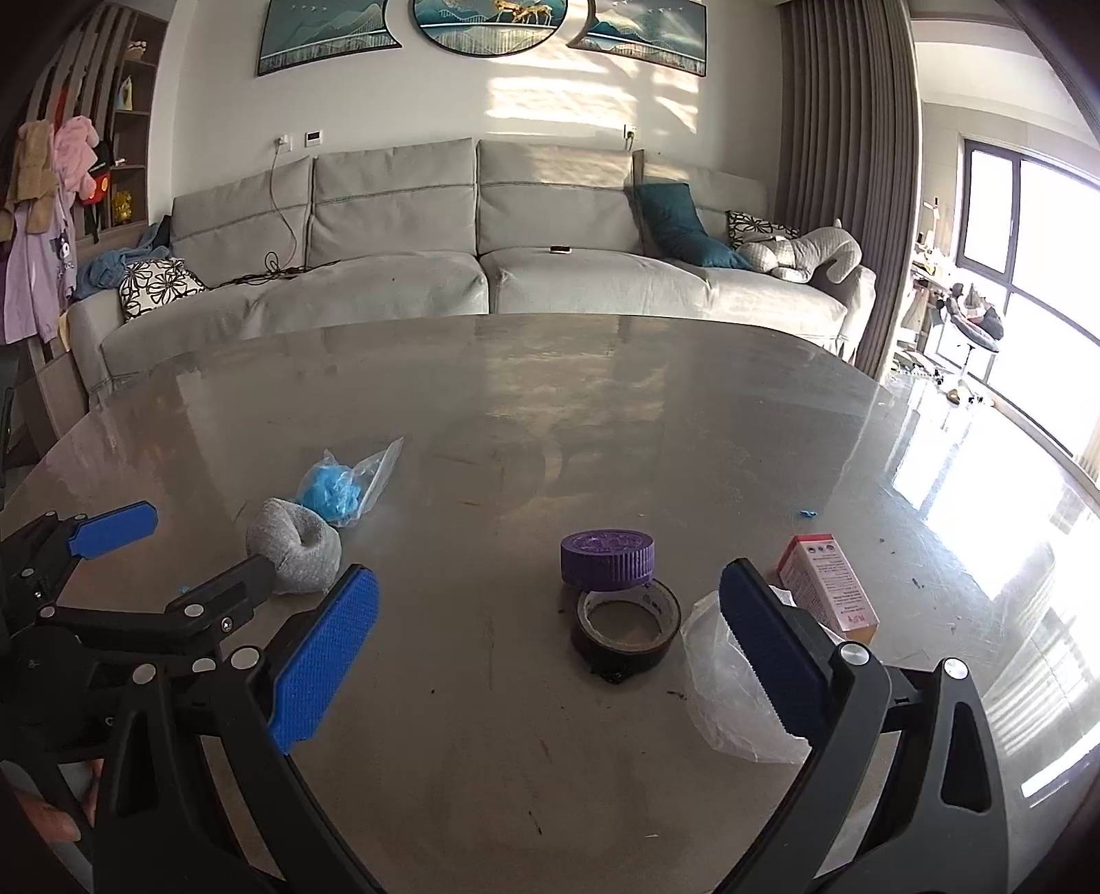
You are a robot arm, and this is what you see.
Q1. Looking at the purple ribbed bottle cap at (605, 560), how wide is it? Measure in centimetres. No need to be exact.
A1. 4 cm

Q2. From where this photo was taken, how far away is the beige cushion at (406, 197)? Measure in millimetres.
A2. 1454 mm

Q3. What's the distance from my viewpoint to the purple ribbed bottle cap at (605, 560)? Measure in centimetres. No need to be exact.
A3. 19 cm

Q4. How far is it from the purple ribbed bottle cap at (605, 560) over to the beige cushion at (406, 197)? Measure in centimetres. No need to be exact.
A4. 179 cm

